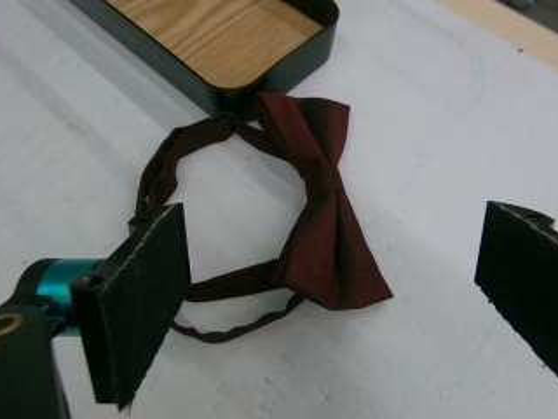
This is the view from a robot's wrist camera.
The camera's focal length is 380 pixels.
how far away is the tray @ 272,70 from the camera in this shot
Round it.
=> 8 in
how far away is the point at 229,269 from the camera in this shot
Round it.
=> 7 in
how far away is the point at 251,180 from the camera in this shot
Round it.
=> 8 in
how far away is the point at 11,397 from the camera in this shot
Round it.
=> 2 in
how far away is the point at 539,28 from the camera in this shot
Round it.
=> 12 in
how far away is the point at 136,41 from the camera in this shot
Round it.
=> 9 in
